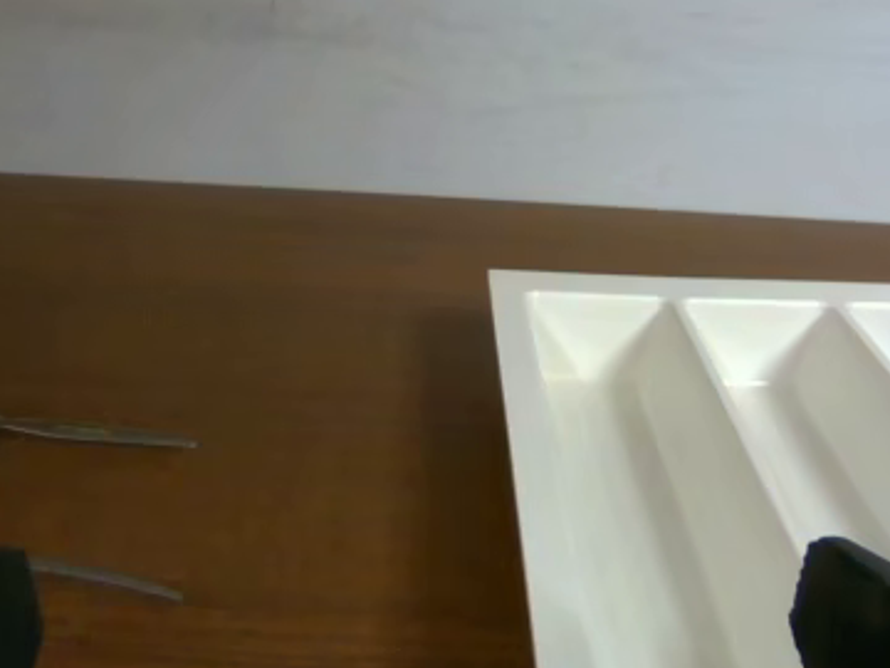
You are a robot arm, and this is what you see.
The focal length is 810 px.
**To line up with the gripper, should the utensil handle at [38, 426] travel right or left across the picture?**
right

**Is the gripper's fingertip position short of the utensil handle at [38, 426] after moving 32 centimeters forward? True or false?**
False.

